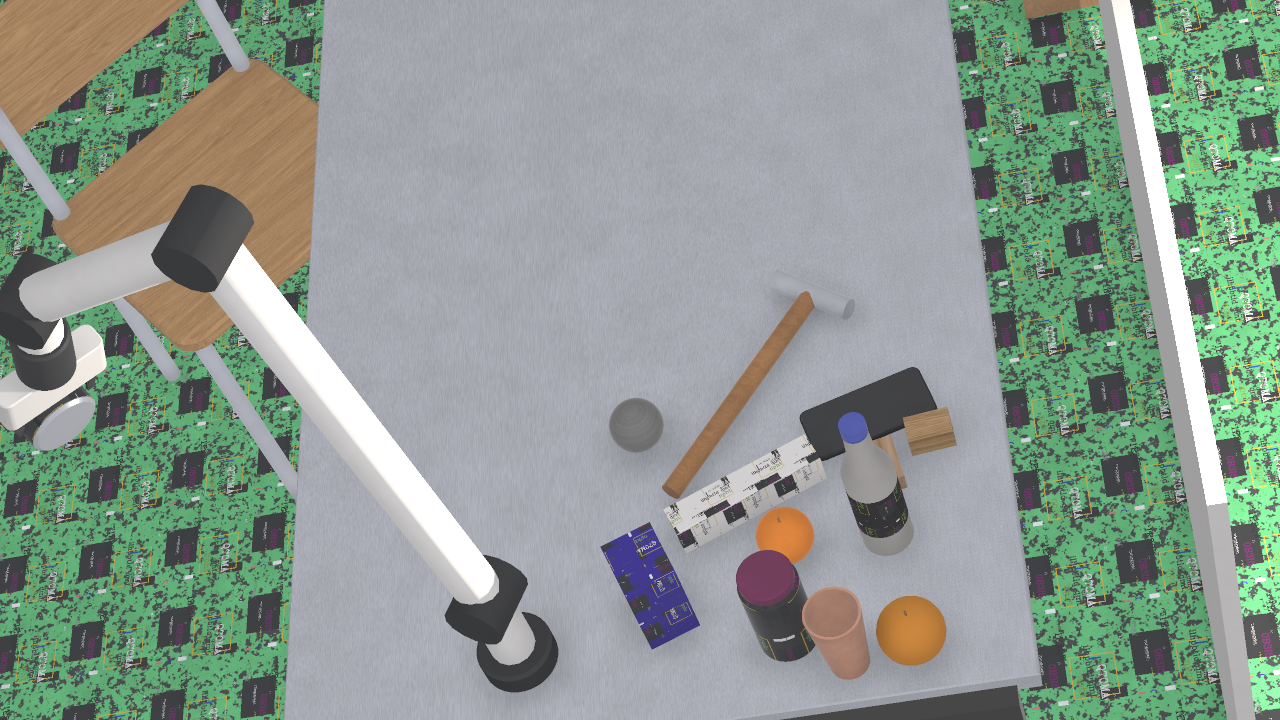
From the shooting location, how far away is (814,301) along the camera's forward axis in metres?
3.19

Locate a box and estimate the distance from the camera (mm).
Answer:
(650, 585), 2895 mm

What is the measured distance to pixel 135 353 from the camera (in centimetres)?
458.1

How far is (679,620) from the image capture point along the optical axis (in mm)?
2966

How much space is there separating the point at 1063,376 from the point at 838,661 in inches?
52.18

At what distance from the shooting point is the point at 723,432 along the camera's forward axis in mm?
3120

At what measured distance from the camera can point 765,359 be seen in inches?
124.19

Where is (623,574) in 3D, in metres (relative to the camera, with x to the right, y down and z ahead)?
(-0.018, 0.240, 2.911)

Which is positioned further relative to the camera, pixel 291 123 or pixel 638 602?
pixel 291 123

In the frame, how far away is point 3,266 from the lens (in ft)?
15.70

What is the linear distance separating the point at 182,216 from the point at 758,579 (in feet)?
2.59

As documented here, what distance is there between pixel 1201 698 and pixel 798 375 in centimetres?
93.6

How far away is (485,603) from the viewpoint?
9.436 ft

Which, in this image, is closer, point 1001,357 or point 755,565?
point 755,565

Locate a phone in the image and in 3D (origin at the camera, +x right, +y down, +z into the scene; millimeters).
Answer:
(874, 405), at (279, 54, 3095)

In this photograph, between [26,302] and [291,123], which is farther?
[291,123]

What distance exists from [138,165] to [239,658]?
80.7cm

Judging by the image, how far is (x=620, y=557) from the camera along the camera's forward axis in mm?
2925

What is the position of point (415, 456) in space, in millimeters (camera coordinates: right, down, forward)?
(-279, 120, 3232)
